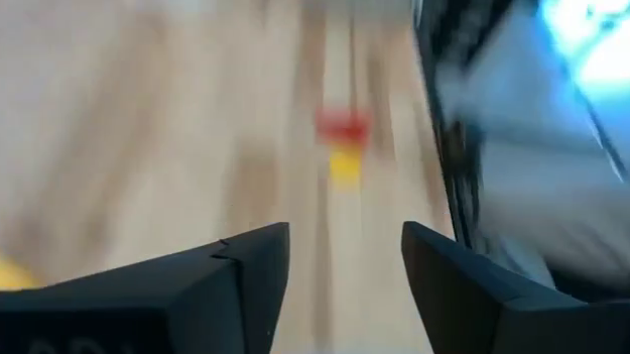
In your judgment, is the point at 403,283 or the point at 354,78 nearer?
the point at 403,283

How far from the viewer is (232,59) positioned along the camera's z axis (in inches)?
15.94

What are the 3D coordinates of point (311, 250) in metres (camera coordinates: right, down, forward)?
(-0.003, 0.069, 0.307)

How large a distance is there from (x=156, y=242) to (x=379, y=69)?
33.8cm

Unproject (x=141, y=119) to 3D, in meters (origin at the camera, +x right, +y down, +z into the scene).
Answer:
(-0.182, -0.060, 0.342)

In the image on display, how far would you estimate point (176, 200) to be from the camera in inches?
12.11

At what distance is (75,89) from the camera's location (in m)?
0.347

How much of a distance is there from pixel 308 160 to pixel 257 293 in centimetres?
28.7

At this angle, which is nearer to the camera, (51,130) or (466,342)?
(466,342)

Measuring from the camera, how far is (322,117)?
37.8 centimetres

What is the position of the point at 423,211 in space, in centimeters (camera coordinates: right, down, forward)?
(11.7, 3.7, 35.0)

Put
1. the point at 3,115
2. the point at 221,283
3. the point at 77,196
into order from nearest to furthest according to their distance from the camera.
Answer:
the point at 221,283 < the point at 77,196 < the point at 3,115

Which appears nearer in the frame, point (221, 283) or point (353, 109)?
point (221, 283)

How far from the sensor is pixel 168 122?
34.5 cm

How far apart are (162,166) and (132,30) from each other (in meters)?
0.205

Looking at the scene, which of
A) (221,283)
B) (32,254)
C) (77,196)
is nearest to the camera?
(221,283)

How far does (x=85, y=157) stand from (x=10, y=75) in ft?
0.447

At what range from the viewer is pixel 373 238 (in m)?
0.325

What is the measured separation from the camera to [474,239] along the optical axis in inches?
13.36

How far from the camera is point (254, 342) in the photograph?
68mm

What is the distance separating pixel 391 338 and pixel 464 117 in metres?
0.288

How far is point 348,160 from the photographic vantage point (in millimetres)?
360

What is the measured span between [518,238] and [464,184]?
0.289 feet
